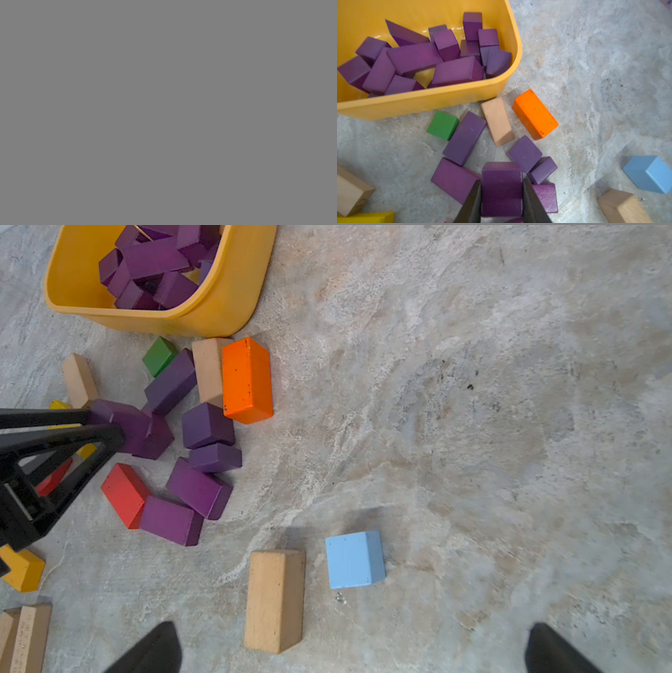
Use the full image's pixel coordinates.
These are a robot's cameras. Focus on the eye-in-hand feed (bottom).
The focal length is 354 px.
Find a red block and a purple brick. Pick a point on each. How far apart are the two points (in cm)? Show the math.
Red block: pixel (125, 493), depth ~ 35.9 cm
Purple brick: pixel (126, 423), depth ~ 33.1 cm
Difference across the image ~ 6.9 cm
Depth difference = 35.9 - 33.1 = 2.8 cm
Total distance = sqrt(difference across the image**2 + depth difference**2) = sqrt(6.9**2 + 2.8**2) = 7.4 cm
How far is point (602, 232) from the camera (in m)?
0.260
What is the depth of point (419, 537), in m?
0.265
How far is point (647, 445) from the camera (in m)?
0.225
